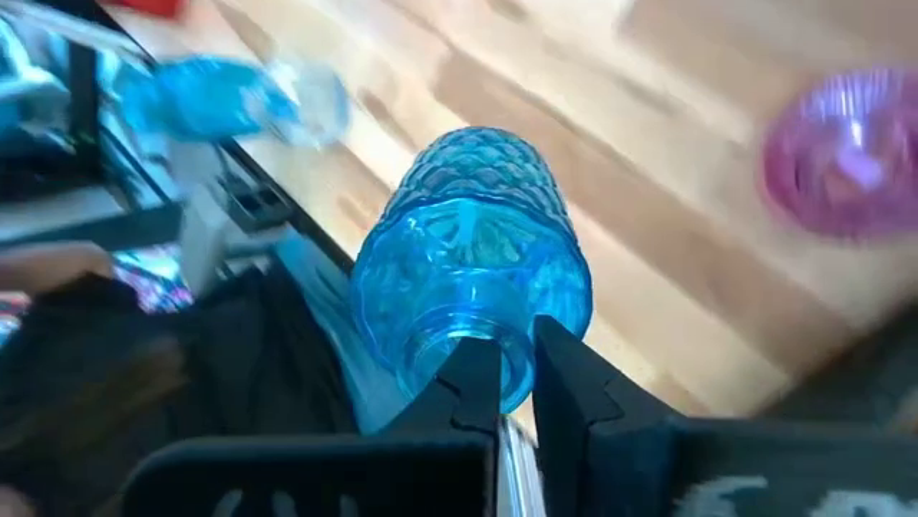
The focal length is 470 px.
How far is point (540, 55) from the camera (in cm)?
29.9
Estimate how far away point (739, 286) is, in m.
0.271
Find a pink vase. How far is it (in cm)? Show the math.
Position in the image: (839, 177)
Edges: (840, 75), (840, 236)
Size in the image = 236 - 75 = 161 px
True size ≈ 7.8 cm
Depth = focal length * true size / size in the image = 470 * 7.8 / 161 = 22.8 cm
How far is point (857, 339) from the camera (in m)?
0.244
